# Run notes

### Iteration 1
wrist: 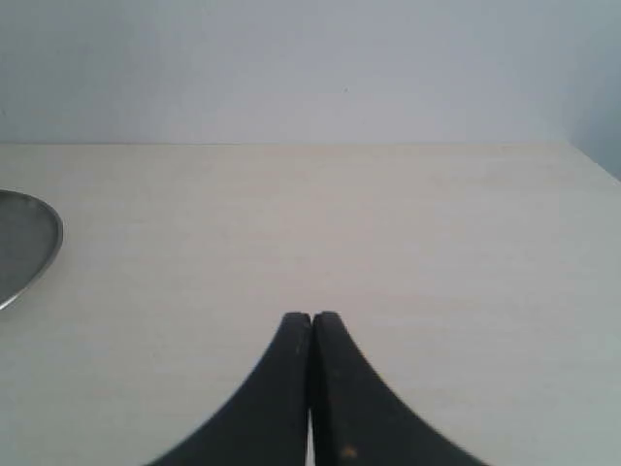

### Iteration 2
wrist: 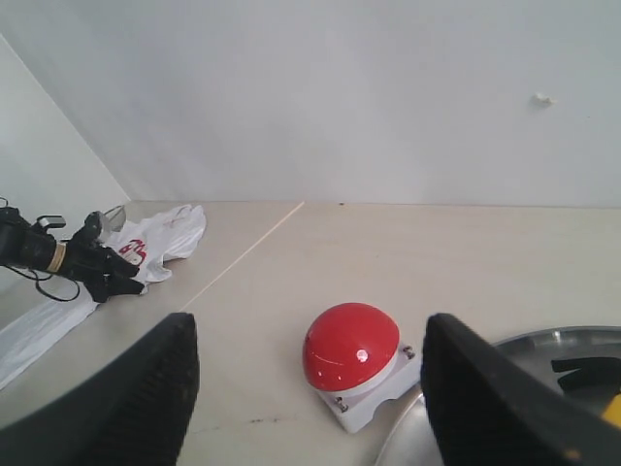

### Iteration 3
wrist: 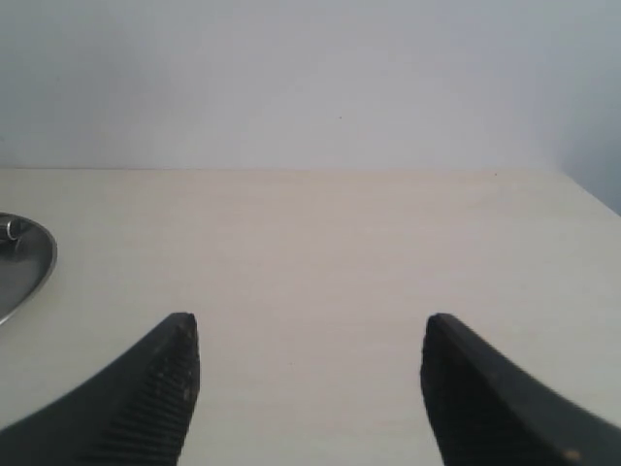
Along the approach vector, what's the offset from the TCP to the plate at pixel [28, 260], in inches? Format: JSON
{"estimate_in": 12}
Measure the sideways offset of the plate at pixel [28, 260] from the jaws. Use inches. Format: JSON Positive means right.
{"right_in": -10}
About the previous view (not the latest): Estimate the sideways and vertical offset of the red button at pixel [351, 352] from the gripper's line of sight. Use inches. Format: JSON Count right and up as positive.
{"right_in": 1, "up_in": -7}
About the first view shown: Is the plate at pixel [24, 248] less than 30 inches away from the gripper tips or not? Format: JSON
{"estimate": true}
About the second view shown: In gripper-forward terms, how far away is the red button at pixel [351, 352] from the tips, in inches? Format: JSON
{"estimate_in": 9}
